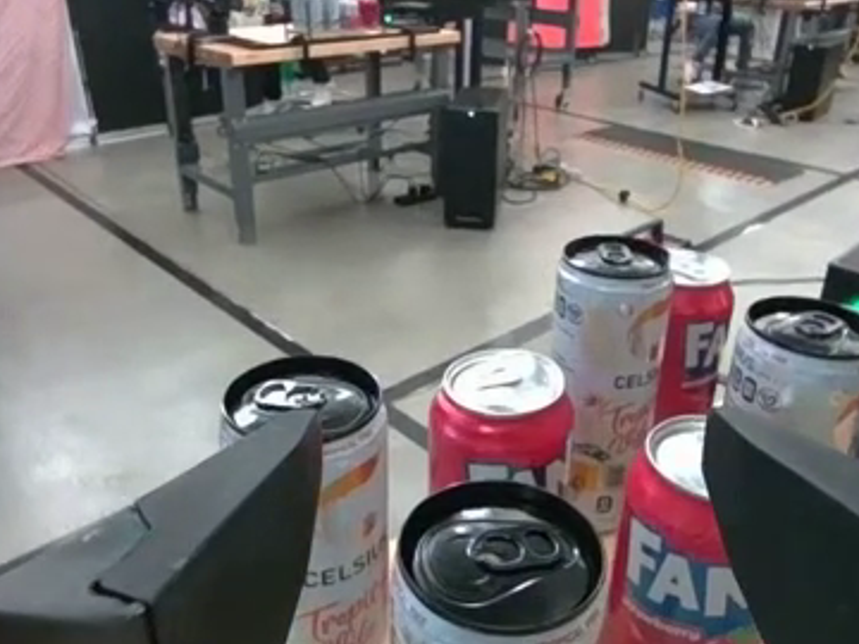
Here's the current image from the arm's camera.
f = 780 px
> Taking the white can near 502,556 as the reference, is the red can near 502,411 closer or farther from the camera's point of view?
Farther
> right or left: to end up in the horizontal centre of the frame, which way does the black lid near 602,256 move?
Left
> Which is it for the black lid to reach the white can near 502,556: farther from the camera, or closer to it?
Closer
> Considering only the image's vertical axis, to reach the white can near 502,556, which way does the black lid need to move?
Down
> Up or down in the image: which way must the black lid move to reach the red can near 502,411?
Down
